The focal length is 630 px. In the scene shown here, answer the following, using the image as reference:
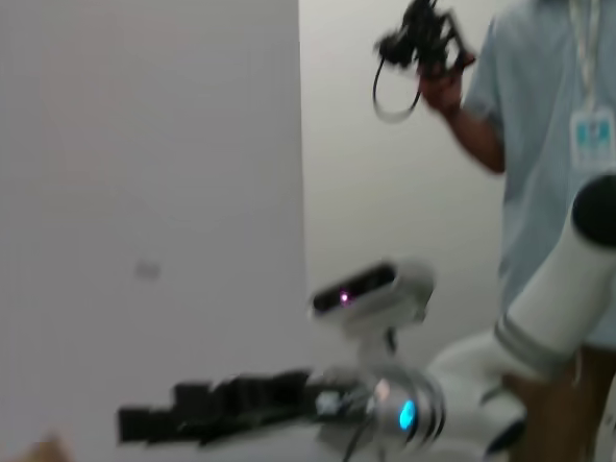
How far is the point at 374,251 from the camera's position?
1907 mm

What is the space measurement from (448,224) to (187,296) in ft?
4.196

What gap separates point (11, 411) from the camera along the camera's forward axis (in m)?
0.776

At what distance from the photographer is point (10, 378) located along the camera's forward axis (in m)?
0.776

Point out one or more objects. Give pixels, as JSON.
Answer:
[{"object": "person", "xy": [557, 131]}]

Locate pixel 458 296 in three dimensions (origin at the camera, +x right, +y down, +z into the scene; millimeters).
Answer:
(452, 198, 1926)

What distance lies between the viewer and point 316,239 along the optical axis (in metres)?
1.898

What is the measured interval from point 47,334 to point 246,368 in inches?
9.70

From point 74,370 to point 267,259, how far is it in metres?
0.272

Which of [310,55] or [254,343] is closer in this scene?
[254,343]

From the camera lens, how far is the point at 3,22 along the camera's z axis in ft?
2.552

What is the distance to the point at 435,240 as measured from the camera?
1923 millimetres

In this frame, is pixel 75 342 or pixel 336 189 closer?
pixel 75 342

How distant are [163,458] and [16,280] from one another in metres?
0.282

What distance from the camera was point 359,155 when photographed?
1914 mm

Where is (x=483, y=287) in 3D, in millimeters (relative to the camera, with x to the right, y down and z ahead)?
(529, 170, 1935)

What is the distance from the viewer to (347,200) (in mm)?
1906
